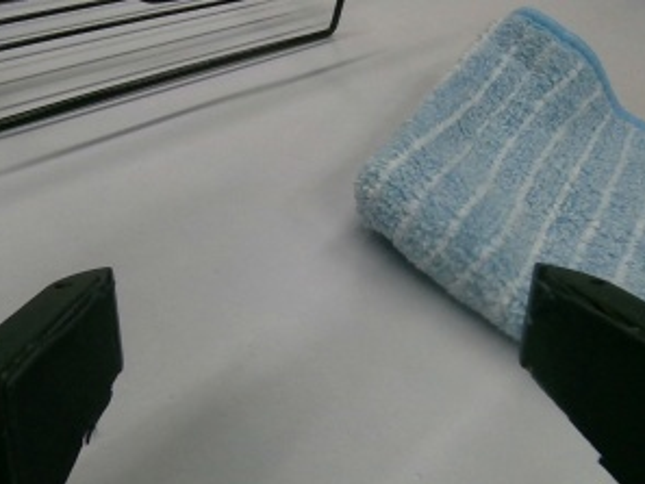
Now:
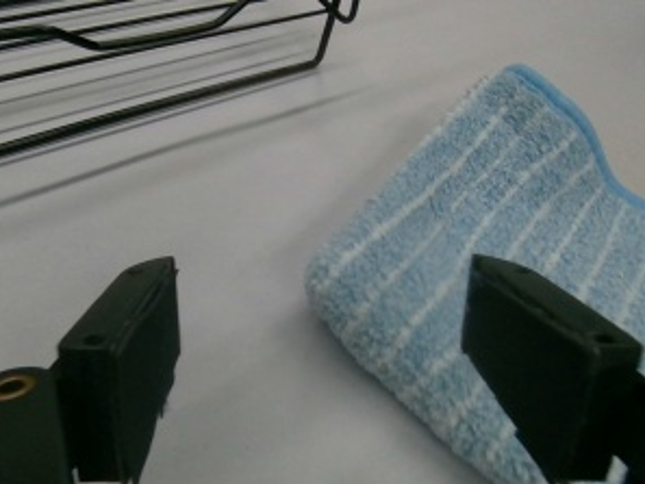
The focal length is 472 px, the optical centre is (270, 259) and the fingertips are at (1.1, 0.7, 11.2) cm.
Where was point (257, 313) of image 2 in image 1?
[308, 233]
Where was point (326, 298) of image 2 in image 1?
[379, 200]
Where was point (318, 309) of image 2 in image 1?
[370, 214]
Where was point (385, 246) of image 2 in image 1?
[426, 155]
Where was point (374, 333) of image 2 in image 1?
[426, 226]
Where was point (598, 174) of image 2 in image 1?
[605, 101]
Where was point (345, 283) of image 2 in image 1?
[395, 185]
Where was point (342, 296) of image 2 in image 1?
[393, 196]
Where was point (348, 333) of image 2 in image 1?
[402, 229]
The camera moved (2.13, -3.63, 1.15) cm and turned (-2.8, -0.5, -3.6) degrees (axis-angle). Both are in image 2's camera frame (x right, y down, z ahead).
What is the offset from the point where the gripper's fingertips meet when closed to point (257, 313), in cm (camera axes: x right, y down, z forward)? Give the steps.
Same point in image 1: (308, 233)
Lens distortion: small
Corrected for the turn = (308, 233) rotated by (2.8, 0.5, 3.6) degrees = (315, 212)
Shift in y = 212 - 313 = -101 px
Pixels from centre = 212 - 259 = -47 px
Depth = (focal length * move down - pixels from centre * move ahead) / shift = (472 * (-3.63) - (-47) * 1.15) / (-101) = (-1713.36 - (-54.05)) / (-101) = -1659.31 / (-101) = 16.4 cm
Right of the camera = (x - centre x) * depth / focal length = (257 - 270) * 16.4 / 472 = -0.5 cm
Down from the camera = (y - centre y) * depth / focal length = (313 - 259) * 16.4 / 472 = 1.9 cm
From the fingertips = (right, down, depth) - fingertips = (-0.5, 1.9, 16.4) - (1.1, 0.7, 11.2) = (-1.6, 1.2, 5.2) cm
Between the fingers? no
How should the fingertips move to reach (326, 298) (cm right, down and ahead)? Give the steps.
Same point in image 1: (379, 200)
Lens distortion: small
Corrected for the turn = (379, 200) rotated by (2.8, 0.5, 3.6) degrees = (388, 183)
Shift in y = 183 - 298 = -115 px
Pixels from centre = 183 - 259 = -76 px
Depth = (focal length * move down - pixels from centre * move ahead) / shift = (472 * (-3.63) - (-76) * 1.15) / (-115) = (-1713.36 - (-87.4)) / (-115) = -1625.96 / (-115) = 14.1 cm
Right of the camera = (x - centre x) * depth / focal length = (326 - 270) * 14.1 / 472 = 1.7 cm
Down from the camera = (y - centre y) * depth / focal length = (298 - 259) * 14.1 / 472 = 1.2 cm
From the fingertips = (right, down, depth) - fingertips = (1.7, 1.2, 14.1) - (1.1, 0.7, 11.2) = (0.6, 0.5, 2.9) cm
Between the fingers? no
